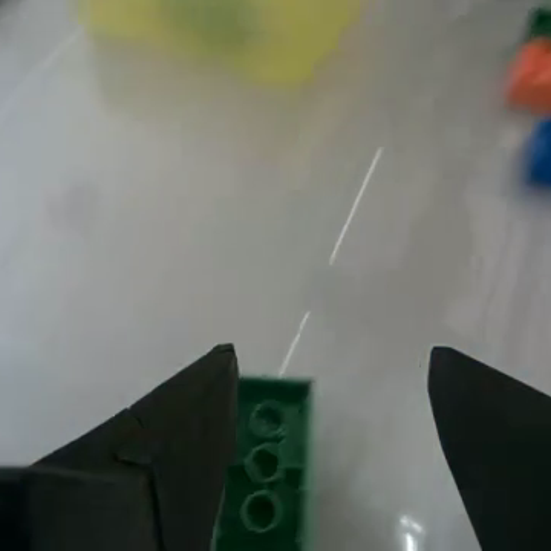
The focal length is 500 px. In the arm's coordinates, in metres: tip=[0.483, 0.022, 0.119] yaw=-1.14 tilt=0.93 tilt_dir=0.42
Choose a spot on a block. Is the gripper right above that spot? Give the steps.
Block: at (264, 507)
Spot straight below the gripper: (314, 463)
Error right in the image: about -0.018 m
Error up in the image: about -0.018 m
Image right, in the arm's axes = (cos(yaw), sin(yaw)) = (cos(-1.14), sin(-1.14)) = (0.418, -0.909)
Image up, in the arm's axes = (-sin(yaw), cos(yaw)) = (0.909, 0.418)
Move = error right * image right + error up * image up = -0.018 * (0.418, -0.909) + (-0.018) * (0.909, 0.418) = (-0.024, 0.009) m
Target = tip + move = (0.483, 0.022) + (-0.024, 0.009) = (0.459, 0.031) m
Length of the move = sqrt((-0.024)^2 + 0.009^2) = 0.026 m
Lined up (within 0.02 m)? 0.026 >= 0.02, so no
